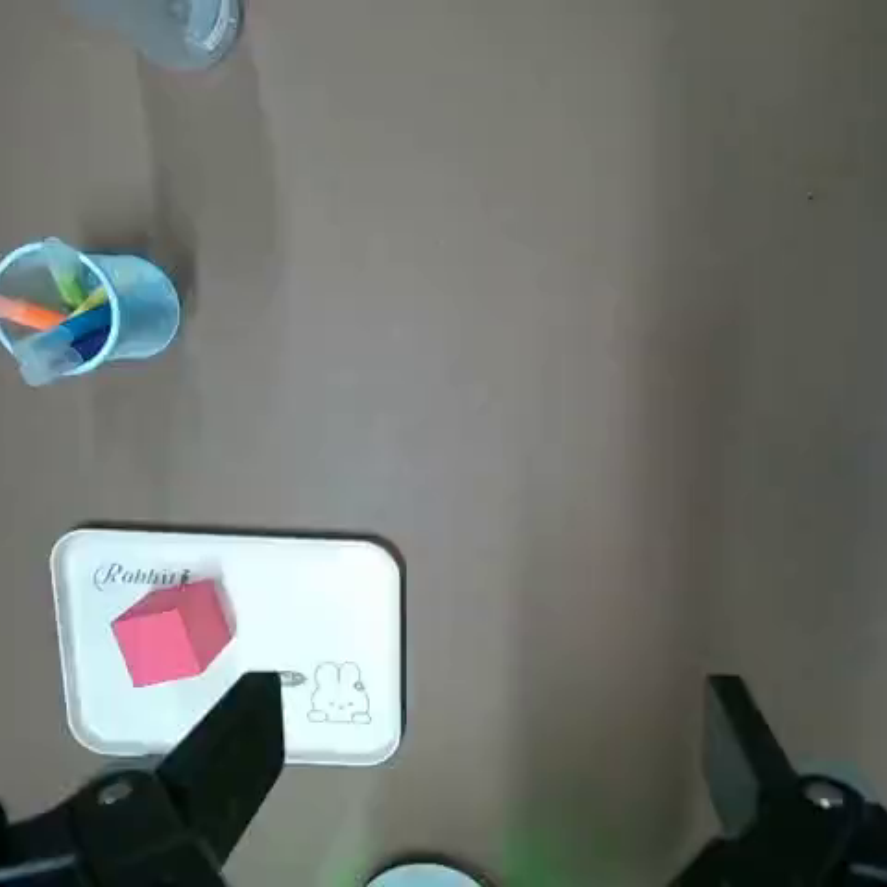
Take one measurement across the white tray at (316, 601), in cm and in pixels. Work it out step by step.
True size ≈ 30.8 cm
Opposite edges: (60, 640), (401, 654)
Apparent size = sqrt((401 - 60)^2 + (654 - 640)^2) = 341 px
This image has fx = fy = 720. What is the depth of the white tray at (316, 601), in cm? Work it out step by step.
Distance from the camera = focal length * true size / apparent size = 720 * 30.8 / 341 = 65.0 cm
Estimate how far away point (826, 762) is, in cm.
67.3
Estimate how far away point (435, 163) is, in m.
0.56
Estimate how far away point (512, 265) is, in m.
0.57
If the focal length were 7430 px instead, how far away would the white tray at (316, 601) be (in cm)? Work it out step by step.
Distance from the camera = focal length * true size / apparent size = 7430 * 30.8 / 341 = 671.1 cm
